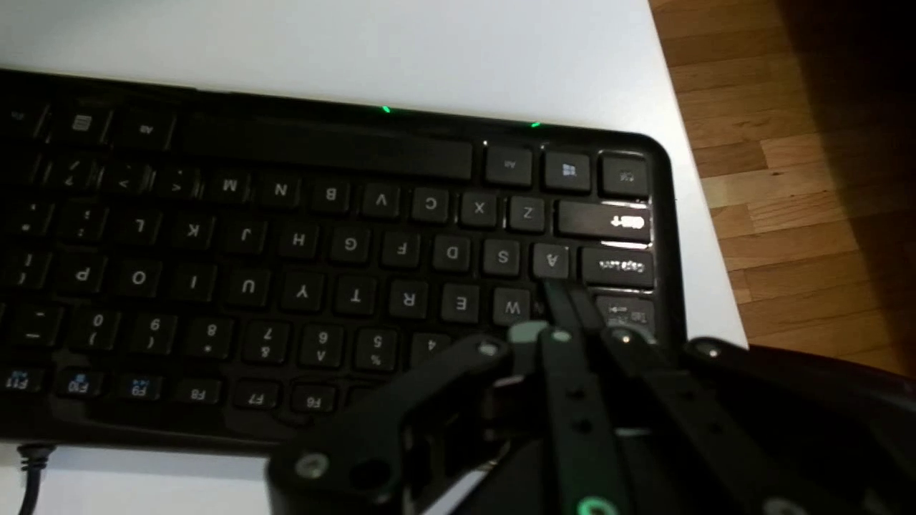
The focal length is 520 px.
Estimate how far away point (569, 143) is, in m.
0.219
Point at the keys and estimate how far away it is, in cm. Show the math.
Position in the image: (357, 295)
Endpoints: (353, 315), (357, 276)
Size in pixels = √((357 − 353)² + (315 − 276)²) = 39 px
Real size ≈ 1.4 cm
Distance from the camera = focal length × real size / size in pixels = 520 × 1.4 / 39 = 18.7 cm
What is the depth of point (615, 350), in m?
0.121
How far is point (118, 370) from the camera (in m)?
0.178
